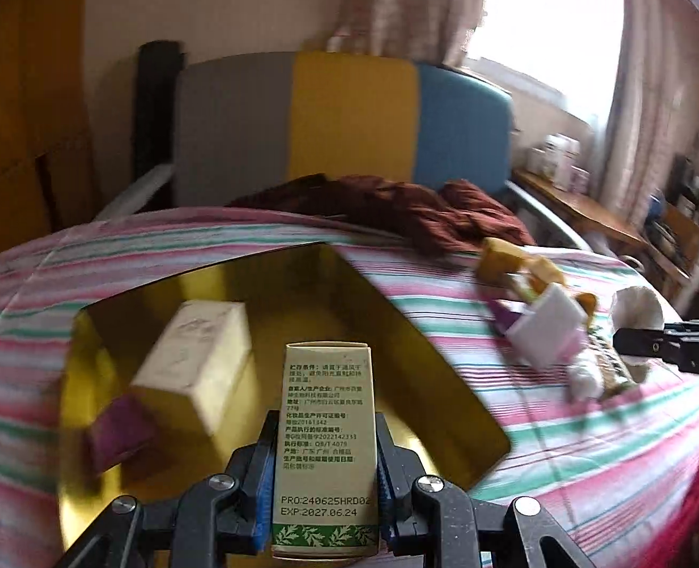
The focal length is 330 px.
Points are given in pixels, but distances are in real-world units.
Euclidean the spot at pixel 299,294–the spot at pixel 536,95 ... 148.5 cm
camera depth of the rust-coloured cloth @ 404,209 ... 46.2 cm
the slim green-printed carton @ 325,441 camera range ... 9.0 cm
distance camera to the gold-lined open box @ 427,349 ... 24.3 cm
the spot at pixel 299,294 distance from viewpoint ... 35.4 cm
